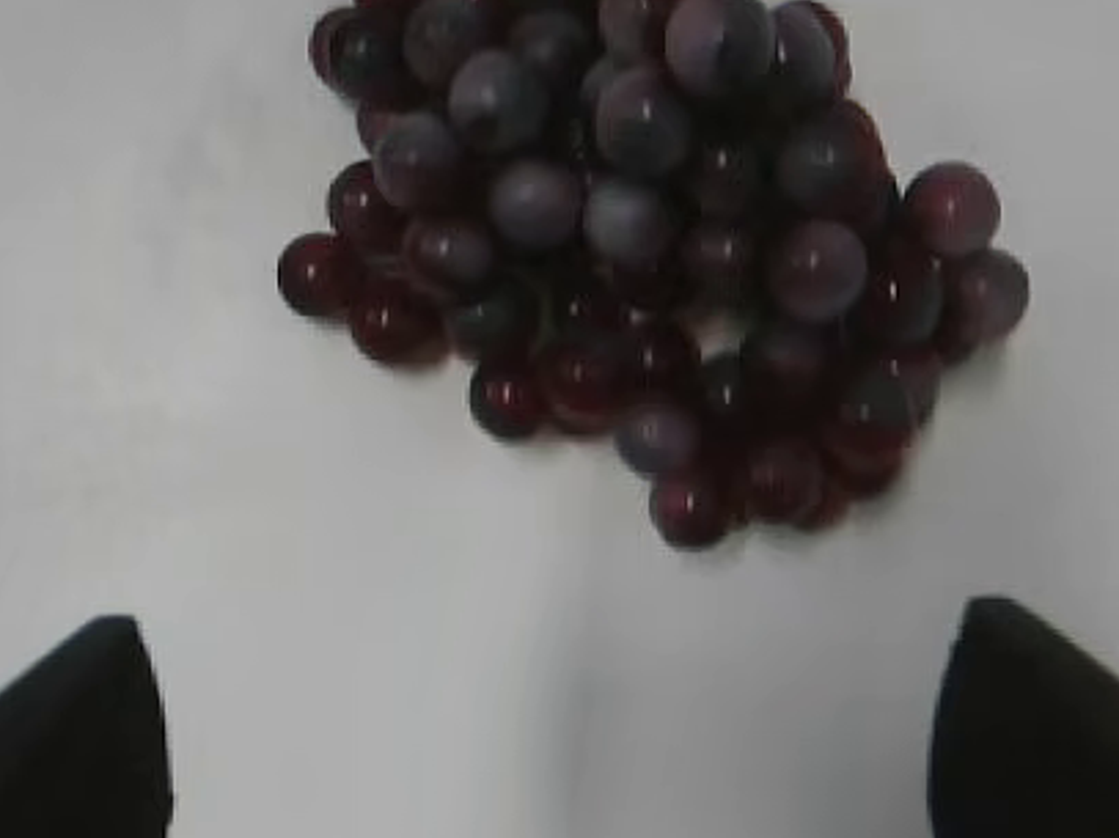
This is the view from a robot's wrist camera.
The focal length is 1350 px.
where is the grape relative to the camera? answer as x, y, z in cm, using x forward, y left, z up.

(23.9, -1.1, 4.5)

